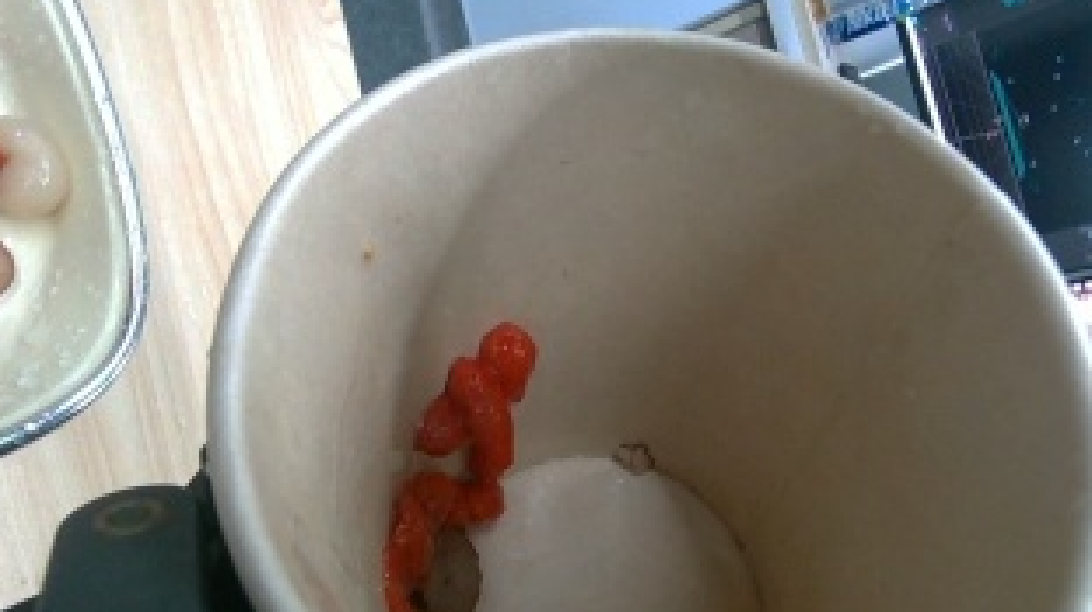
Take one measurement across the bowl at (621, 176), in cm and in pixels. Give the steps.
Physical span ≈ 7.7 cm
Edges: (211, 381), (1090, 381)
Span in the image = 1090 - 211 = 879 px
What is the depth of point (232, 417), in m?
0.063
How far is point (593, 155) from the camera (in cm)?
10.1
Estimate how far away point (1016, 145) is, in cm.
150.7
